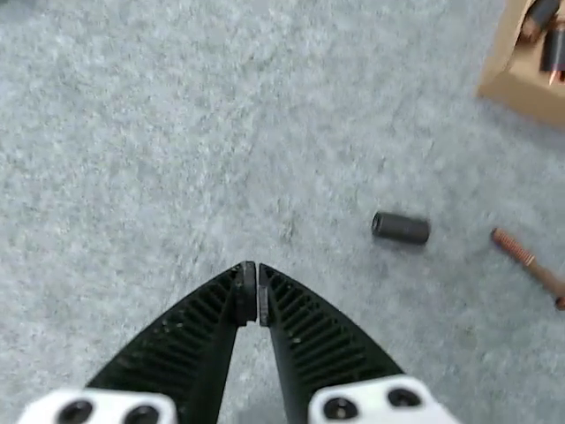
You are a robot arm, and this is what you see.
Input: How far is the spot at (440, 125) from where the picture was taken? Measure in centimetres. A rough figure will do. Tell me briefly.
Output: The distance between the lens and the spot at (440, 125) is 28 centimetres.
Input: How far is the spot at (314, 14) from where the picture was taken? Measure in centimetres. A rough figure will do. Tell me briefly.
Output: The distance between the lens and the spot at (314, 14) is 29 centimetres.
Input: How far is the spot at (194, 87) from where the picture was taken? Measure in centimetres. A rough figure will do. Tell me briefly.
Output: The distance between the lens and the spot at (194, 87) is 27 centimetres.
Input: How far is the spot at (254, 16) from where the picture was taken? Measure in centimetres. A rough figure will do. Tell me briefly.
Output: The distance between the lens and the spot at (254, 16) is 28 centimetres.
